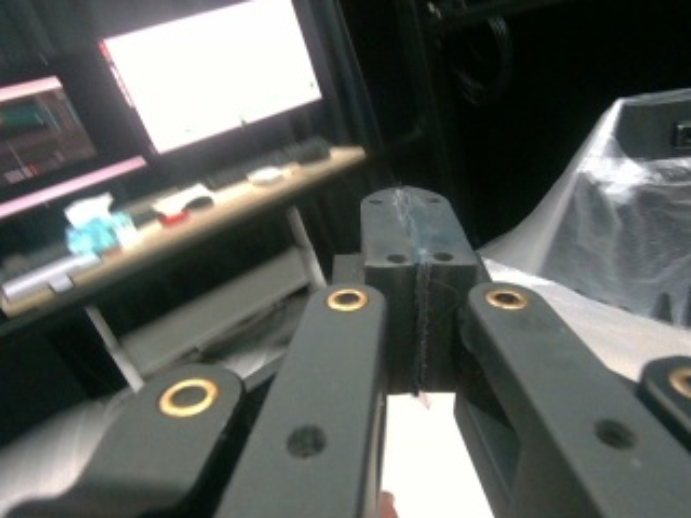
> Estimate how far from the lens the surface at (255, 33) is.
~157.3 centimetres
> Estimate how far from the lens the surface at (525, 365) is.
~6.2 centimetres
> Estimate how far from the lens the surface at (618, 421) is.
~5.1 centimetres
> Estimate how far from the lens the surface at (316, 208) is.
~187.3 centimetres
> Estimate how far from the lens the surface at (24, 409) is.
~157.4 centimetres
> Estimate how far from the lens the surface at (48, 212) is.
~138.6 centimetres
